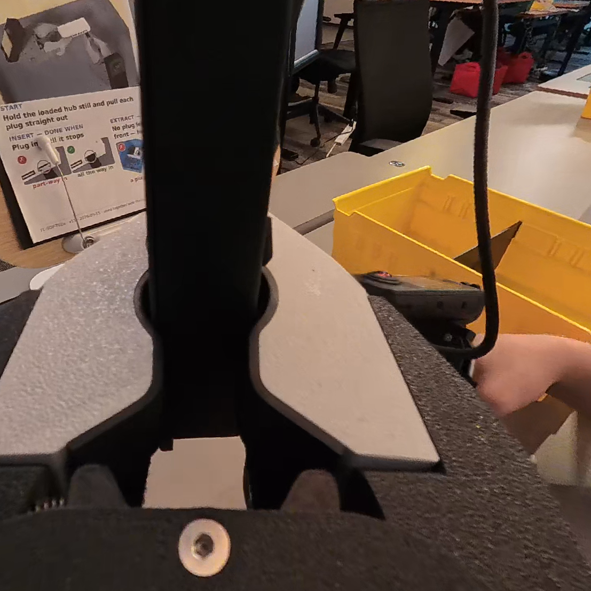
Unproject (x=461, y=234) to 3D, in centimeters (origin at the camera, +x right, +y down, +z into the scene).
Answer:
(22.4, -9.4, 67.2)

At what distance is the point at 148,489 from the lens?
336 millimetres

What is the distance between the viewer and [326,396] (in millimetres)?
77

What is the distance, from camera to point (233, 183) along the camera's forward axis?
68mm

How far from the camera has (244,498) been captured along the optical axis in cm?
34.7

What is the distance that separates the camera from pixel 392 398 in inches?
3.10

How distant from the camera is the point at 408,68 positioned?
1.520 meters

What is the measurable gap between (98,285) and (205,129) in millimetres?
47

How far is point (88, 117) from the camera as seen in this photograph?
1.071 feet

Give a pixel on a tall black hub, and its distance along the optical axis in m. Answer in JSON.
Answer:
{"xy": [218, 10], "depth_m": 0.052}

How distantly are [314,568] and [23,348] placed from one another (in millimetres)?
58

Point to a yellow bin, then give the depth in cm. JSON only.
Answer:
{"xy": [528, 265], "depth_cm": 62.8}

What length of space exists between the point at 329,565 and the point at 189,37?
6.7cm

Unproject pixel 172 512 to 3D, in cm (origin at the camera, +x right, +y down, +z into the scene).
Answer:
(-1.6, 2.6, 5.4)

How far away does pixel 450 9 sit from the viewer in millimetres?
4051

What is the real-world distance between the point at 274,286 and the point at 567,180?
1.156 metres
